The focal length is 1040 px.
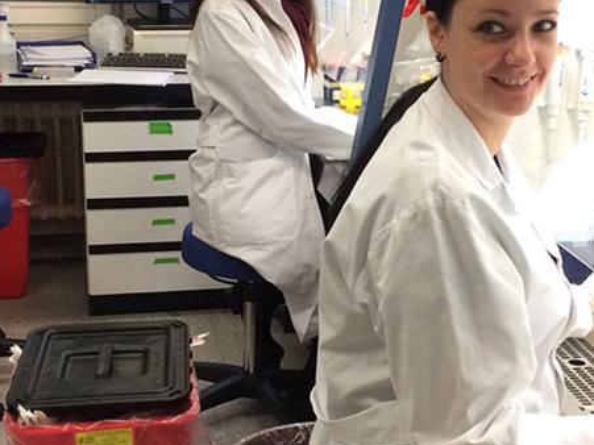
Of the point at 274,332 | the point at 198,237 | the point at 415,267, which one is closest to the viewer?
the point at 415,267

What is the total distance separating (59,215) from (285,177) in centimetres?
177

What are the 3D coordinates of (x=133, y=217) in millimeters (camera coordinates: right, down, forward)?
(-551, -16, 3547)

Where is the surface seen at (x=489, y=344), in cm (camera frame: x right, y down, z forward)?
(21, 13, 114)

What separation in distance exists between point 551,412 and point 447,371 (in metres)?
0.23

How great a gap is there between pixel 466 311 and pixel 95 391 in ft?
3.87

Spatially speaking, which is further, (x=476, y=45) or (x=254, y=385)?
(x=254, y=385)

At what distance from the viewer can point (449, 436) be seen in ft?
3.76

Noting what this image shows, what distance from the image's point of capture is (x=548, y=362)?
4.27ft

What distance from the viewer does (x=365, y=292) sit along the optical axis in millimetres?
1235

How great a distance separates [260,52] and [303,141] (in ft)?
0.85

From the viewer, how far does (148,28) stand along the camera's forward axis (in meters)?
3.83

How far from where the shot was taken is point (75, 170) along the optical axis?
4231mm

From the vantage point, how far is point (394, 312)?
116 centimetres

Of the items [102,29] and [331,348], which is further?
[102,29]

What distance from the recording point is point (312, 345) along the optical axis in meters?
2.92

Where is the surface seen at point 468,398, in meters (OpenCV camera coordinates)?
(0.19, 0.19, 1.13)

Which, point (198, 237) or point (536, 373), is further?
point (198, 237)

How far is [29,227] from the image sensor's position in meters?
4.26

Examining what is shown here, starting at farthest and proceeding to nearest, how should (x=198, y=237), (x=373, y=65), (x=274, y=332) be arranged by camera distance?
1. (x=274, y=332)
2. (x=198, y=237)
3. (x=373, y=65)

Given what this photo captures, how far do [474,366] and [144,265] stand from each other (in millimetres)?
2579

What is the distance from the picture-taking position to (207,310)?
373 cm

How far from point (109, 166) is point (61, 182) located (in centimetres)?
79
